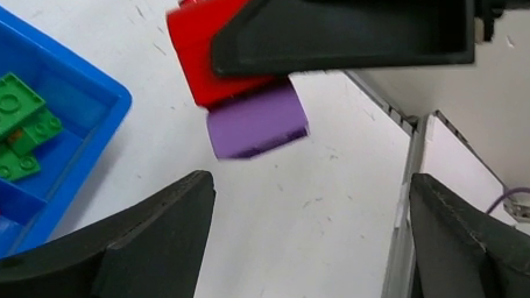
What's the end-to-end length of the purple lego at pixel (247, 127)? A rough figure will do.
Roughly 3 centimetres at its longest.
